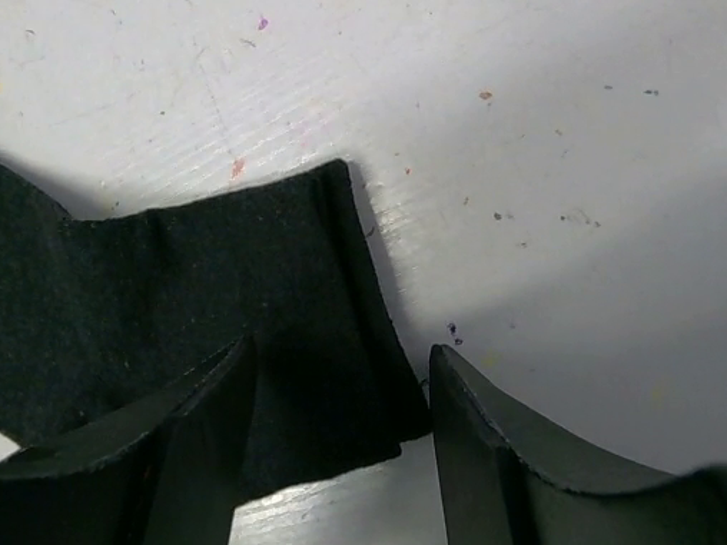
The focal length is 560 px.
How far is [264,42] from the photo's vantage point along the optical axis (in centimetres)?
16.1

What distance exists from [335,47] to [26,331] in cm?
13.3

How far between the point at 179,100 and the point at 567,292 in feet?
0.408

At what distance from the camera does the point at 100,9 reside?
0.574 feet

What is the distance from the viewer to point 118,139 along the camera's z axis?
0.175 m

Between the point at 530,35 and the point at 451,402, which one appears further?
the point at 530,35

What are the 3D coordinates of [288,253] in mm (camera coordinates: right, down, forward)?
(-21, -5, 156)

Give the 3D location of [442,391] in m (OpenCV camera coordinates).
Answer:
(0.017, 0.026, 0.122)

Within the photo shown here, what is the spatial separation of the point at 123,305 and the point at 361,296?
0.074m

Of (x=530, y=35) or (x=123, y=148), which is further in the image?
(x=123, y=148)

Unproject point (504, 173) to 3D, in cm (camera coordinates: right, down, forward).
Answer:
(3.6, -2.5, 14.5)

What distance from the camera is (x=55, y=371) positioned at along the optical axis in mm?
178

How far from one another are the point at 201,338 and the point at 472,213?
0.284ft

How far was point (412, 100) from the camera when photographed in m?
0.151

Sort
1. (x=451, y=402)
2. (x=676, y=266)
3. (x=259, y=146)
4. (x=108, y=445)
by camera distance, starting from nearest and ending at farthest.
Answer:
(x=108, y=445) < (x=451, y=402) < (x=676, y=266) < (x=259, y=146)

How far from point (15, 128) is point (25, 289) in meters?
0.054

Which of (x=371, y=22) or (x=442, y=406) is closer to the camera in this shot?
(x=442, y=406)

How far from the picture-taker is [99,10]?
6.90 inches

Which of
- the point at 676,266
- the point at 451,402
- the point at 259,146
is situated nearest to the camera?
the point at 451,402

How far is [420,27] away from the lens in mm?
150

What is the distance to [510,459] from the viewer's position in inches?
2.91

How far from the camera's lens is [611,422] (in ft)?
0.462

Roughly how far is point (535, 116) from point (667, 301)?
0.056 m
